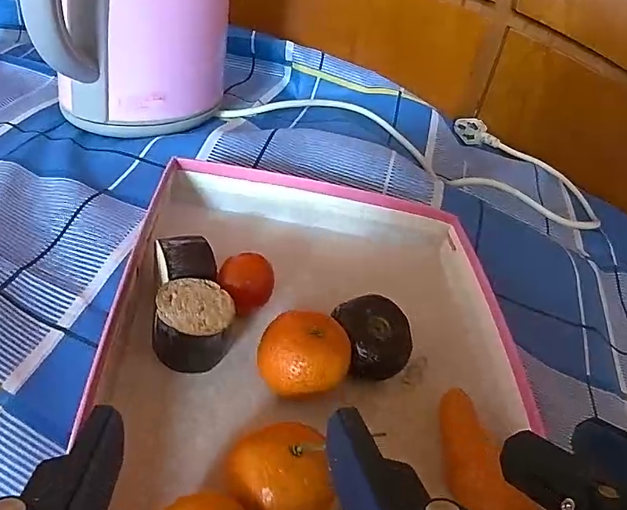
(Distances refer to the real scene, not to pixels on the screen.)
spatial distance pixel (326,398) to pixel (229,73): 389 mm
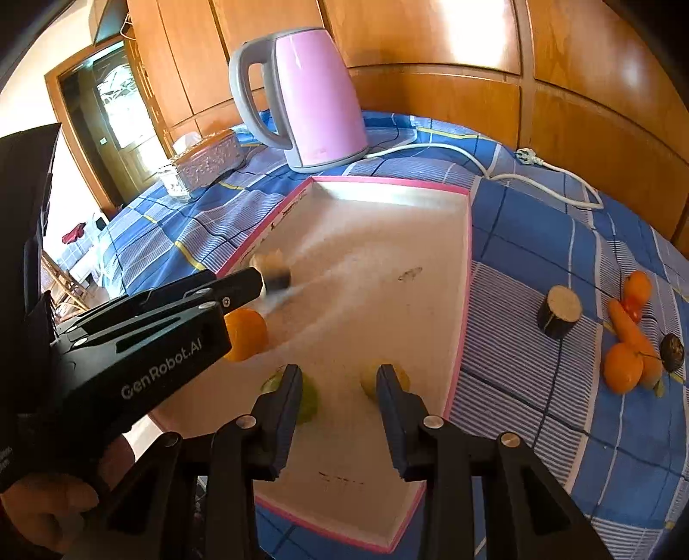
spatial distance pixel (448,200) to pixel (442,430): 238 mm
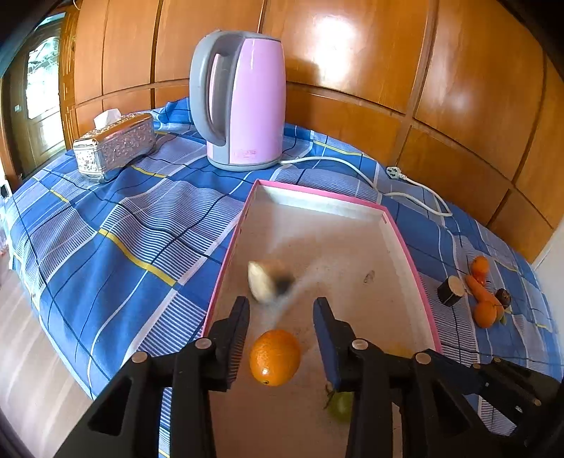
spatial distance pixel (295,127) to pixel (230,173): 233 mm
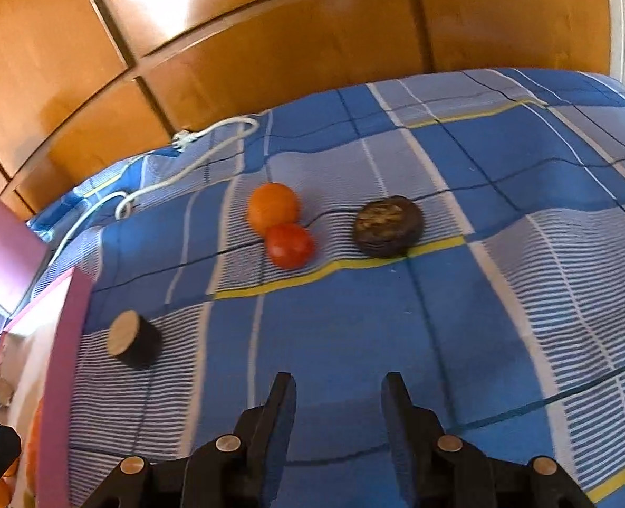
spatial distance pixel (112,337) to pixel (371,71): 438 mm
